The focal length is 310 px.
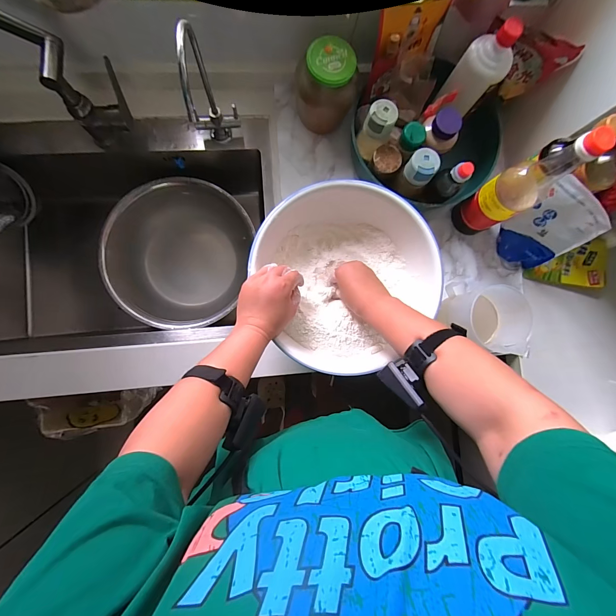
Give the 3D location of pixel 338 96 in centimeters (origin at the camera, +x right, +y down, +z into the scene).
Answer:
(5.7, -39.0, 56.9)

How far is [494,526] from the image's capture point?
209mm

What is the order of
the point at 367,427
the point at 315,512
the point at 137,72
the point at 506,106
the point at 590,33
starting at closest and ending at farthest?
1. the point at 315,512
2. the point at 367,427
3. the point at 590,33
4. the point at 137,72
5. the point at 506,106

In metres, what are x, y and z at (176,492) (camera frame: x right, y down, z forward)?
(-0.118, 0.166, 0.278)

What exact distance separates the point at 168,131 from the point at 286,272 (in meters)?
0.396

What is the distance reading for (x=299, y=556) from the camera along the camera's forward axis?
0.186 metres

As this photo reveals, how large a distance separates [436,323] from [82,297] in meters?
0.993

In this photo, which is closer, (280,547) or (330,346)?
(280,547)

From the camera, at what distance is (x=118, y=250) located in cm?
67.5

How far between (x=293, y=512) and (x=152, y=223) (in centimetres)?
68.5

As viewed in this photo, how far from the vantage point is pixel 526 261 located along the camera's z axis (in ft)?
2.129

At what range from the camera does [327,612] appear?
0.534 feet

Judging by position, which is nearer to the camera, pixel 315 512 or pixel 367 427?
pixel 315 512

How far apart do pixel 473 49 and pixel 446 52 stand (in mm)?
108

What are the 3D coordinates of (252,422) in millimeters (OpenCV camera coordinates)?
(-73, 152, 412)

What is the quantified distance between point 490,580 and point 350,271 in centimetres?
39.5

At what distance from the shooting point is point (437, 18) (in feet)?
1.654

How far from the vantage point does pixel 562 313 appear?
67.2 centimetres

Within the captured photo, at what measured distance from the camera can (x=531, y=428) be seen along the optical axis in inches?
10.91

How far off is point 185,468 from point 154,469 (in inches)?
1.40

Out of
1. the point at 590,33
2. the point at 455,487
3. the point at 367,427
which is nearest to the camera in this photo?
the point at 455,487

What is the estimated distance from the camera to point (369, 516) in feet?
0.702

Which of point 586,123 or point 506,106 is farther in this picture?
point 506,106
